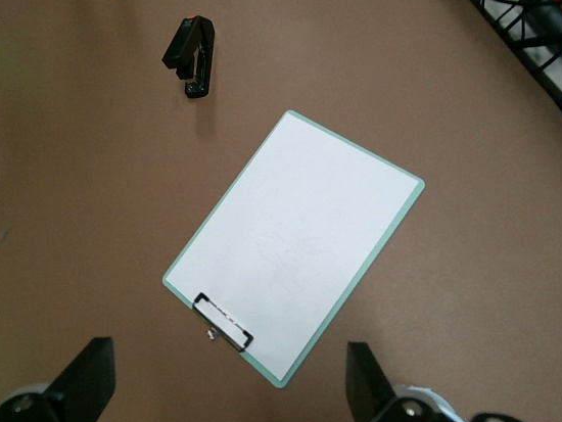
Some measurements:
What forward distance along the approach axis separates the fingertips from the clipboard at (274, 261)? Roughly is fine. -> 349 millimetres.
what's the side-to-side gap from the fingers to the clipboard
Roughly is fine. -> 33 millimetres right.
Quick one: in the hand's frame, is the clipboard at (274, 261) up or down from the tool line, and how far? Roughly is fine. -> 53 millimetres down.
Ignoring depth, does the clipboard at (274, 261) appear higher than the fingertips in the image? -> Yes.
